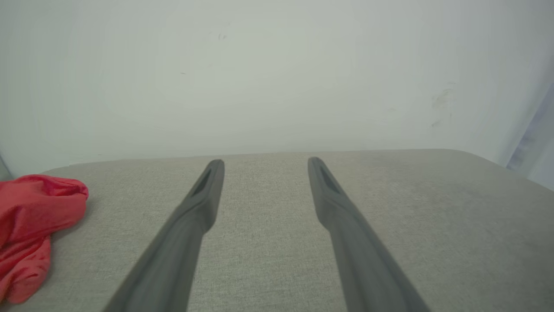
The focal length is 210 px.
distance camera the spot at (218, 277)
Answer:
The depth is 21.4cm.
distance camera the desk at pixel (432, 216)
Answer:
The depth is 30.9cm.
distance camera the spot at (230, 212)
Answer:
The depth is 29.8cm.
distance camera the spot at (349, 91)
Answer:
The depth is 64.8cm.
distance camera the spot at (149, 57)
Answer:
The depth is 52.2cm.
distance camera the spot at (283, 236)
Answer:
The depth is 26.3cm.
